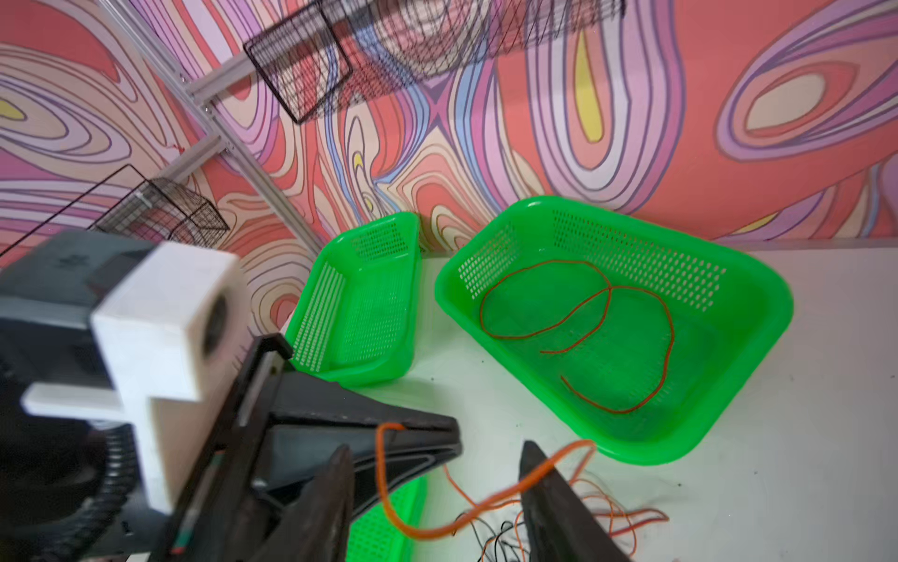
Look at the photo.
The distance between the lens and the green basket at (727, 299) is 36.6 cm.
The width across the green basket at (727, 299) works out to 26.5 cm.
The photo places the green perforated plastic tray at (379, 543) at a depth of 40.3 cm.
